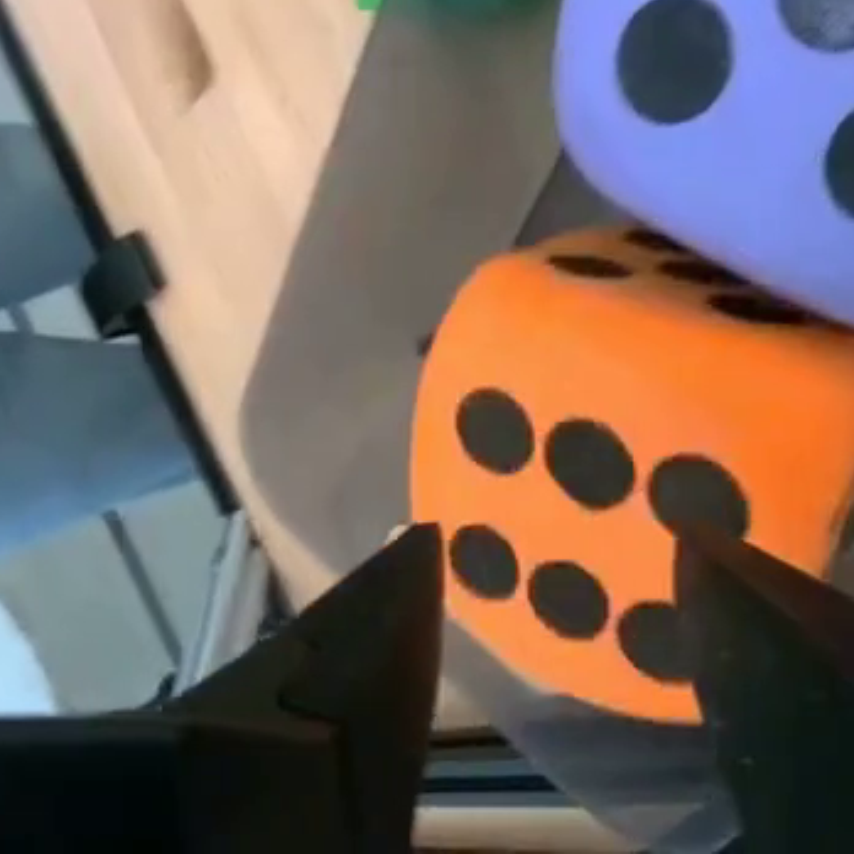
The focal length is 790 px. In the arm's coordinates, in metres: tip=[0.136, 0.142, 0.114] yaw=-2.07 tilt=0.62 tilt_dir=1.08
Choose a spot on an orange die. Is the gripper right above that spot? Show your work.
Orange die: at (649, 472)
Where the gripper would land: (645, 478)
Gap right in the picture ~ 0.000 m
Gap up in the picture ~ 0.001 m
Picture right, in the arm's axes = (cos(yaw), sin(yaw)) = (cos(-2.07), sin(-2.07)) = (-0.479, -0.878)
Picture up, in the arm's axes = (-sin(yaw), cos(yaw)) = (0.878, -0.479)
Move = gap right * picture right + gap up * picture up = 0.000 * (-0.479, -0.878) + 0.001 * (0.878, -0.479) = (0.001, 0.000) m
Target = tip + move = (0.136, 0.142) + (0.001, 0.000) = (0.137, 0.142) m
Distance to move = sqrt(0.001**2 + 0.000**2) = 0.001 m
Lined up (within 0.02 m)? 0.001 < 0.02, so yes
